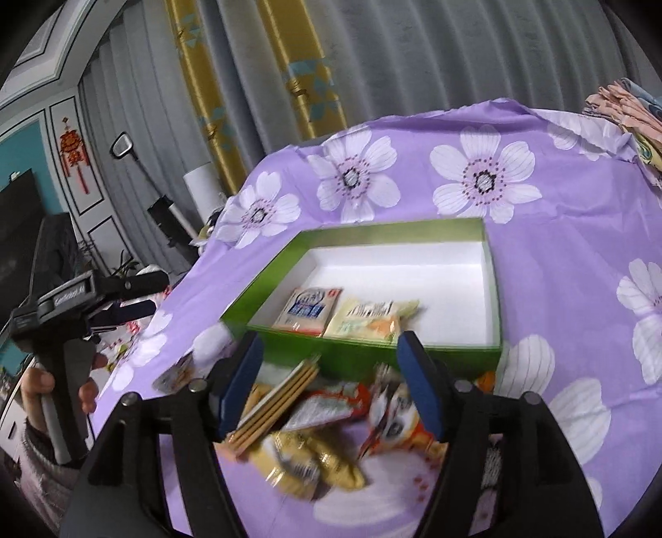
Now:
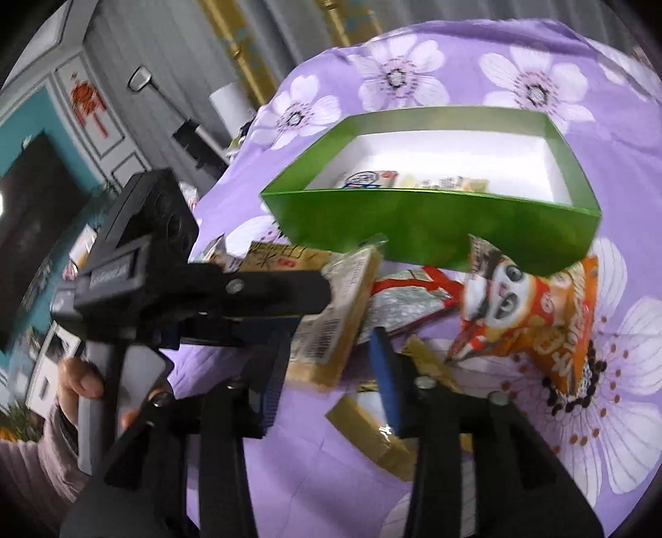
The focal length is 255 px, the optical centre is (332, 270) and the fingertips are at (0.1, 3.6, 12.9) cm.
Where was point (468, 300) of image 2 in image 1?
[371, 416]
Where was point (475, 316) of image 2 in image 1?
[376, 428]
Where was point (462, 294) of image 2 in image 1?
[369, 409]
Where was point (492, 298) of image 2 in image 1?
[389, 417]
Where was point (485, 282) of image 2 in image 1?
[385, 403]
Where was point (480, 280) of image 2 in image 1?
[381, 401]
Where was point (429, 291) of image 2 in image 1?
[347, 402]
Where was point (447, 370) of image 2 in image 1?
[354, 466]
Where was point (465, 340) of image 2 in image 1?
[368, 445]
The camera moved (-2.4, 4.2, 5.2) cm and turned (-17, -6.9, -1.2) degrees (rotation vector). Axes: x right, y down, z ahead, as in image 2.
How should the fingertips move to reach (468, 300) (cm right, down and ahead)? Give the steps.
Match in image 1: (371, 416)
Lens distortion: too large to triangulate
Estimated depth ≈ 13.0 cm
Right of the camera ≈ 7.8 cm
Down from the camera ≈ 1.7 cm
Offset = (right, down, depth) − fingertips = (7.8, 1.7, 13.0) − (0.1, 3.6, 12.9) = (7.7, -1.9, 0.1) cm
Between the fingers? no
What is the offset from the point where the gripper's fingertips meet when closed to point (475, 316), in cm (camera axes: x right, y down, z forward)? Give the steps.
Match in image 1: (376, 428)
Lens distortion: too large to triangulate
Estimated depth ≈ 12.5 cm
Right of the camera ≈ 8.0 cm
Down from the camera ≈ 2.6 cm
Offset = (right, down, depth) − fingertips = (8.0, 2.6, 12.5) − (0.1, 3.6, 12.9) = (7.9, -1.0, -0.4) cm
Between the fingers? no
